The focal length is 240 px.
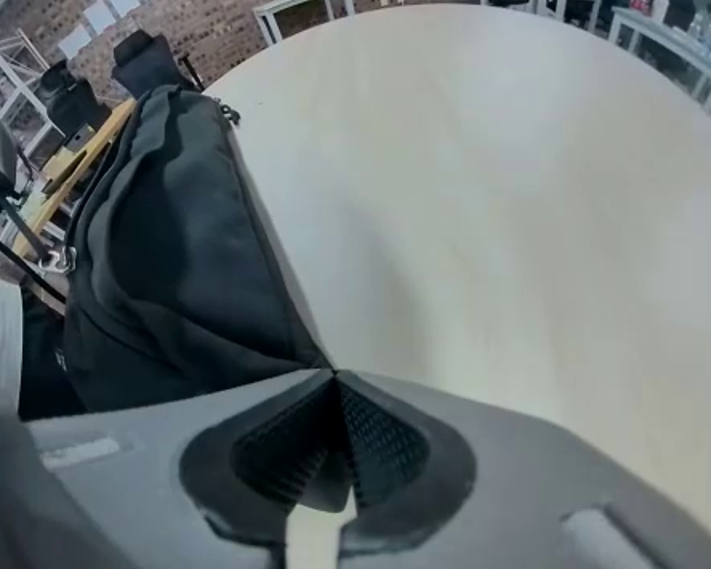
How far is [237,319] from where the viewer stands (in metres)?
0.12

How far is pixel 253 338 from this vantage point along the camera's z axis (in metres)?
0.12

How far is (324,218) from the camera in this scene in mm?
165

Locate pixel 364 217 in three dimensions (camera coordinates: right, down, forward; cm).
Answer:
(0.6, -4.6, 16.0)

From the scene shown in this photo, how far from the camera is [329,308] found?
140 mm

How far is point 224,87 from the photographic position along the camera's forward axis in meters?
0.34

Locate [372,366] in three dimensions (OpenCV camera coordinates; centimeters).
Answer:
(0.9, 4.3, 12.5)

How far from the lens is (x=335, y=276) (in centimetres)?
14.7

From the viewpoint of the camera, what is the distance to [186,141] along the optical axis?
15.1 cm

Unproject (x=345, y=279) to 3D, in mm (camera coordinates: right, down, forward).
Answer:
(-6, -3, 145)

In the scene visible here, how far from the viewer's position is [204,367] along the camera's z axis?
11.2cm

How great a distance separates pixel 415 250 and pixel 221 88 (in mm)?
497

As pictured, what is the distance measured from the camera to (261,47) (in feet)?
5.57
